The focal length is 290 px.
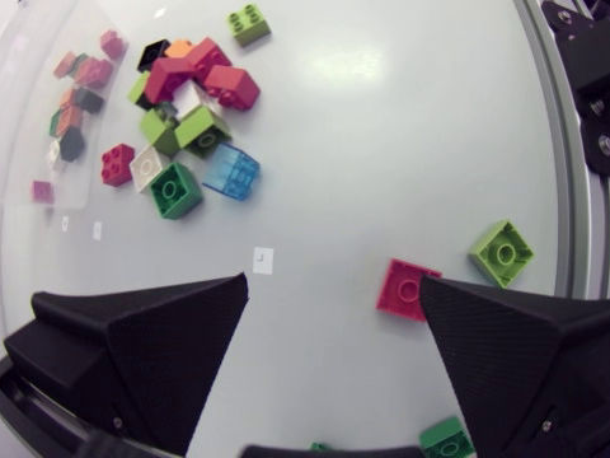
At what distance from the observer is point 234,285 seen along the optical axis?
0.101 meters

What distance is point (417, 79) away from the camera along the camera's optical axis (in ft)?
0.604

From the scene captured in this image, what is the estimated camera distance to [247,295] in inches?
4.47

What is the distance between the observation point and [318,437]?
0.603 feet

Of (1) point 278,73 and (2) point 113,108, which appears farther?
(2) point 113,108

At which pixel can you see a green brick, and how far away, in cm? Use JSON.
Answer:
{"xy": [501, 249], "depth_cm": 15.2}

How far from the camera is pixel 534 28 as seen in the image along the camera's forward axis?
0.474ft

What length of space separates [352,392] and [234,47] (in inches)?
11.97

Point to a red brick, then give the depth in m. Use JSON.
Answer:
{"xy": [407, 286], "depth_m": 0.162}

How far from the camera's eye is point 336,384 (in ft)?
0.605

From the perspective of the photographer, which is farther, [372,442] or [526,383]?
[372,442]

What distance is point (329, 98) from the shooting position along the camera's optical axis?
0.199m

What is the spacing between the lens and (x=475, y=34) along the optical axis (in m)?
0.173

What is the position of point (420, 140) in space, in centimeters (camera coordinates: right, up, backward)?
(7.9, 6.1, -18.2)

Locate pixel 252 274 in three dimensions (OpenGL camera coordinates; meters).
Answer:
(-0.038, -0.033, -0.204)

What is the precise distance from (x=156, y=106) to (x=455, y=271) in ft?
0.939

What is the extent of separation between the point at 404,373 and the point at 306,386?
70 mm

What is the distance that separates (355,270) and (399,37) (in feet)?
0.620
